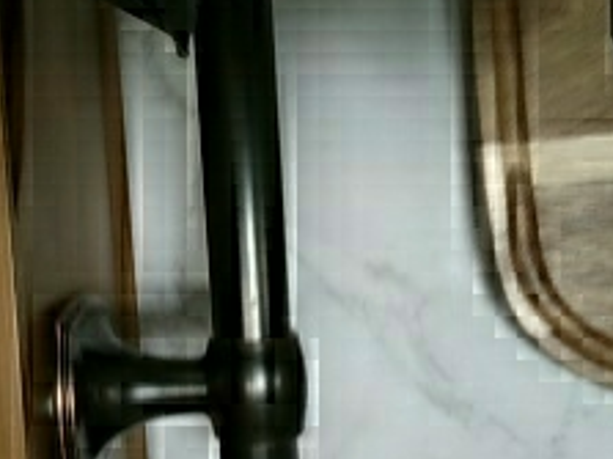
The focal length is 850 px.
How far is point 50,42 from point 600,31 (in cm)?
17.6

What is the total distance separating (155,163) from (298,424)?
4.67 inches

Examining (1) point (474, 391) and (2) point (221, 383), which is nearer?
(2) point (221, 383)

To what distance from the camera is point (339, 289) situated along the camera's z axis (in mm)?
305

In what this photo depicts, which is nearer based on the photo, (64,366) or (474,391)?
(64,366)

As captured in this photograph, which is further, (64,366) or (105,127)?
(105,127)

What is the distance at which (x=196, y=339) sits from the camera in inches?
12.01

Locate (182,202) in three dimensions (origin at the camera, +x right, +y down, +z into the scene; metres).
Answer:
(-0.044, -0.010, 0.302)

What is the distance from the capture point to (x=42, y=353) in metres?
0.196

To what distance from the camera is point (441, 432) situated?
0.308 metres

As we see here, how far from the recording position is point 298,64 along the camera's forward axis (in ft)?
0.983

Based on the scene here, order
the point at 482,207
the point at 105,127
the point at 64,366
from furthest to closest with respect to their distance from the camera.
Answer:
the point at 482,207 > the point at 105,127 > the point at 64,366

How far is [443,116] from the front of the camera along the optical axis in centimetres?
30.0

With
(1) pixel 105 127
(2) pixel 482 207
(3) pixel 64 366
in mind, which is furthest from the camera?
(2) pixel 482 207

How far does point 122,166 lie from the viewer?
29.5cm

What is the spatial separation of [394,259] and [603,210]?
0.070 metres

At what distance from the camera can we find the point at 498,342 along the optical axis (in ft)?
1.001

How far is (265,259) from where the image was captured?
22.1cm

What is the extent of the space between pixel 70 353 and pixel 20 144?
0.055 meters

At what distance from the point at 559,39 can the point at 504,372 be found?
0.115 meters

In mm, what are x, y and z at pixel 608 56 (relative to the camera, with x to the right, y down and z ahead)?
(97, -56, 285)

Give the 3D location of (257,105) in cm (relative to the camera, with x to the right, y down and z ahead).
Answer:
(-1.3, -3.2, 21.9)

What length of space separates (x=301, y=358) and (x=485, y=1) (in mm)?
137
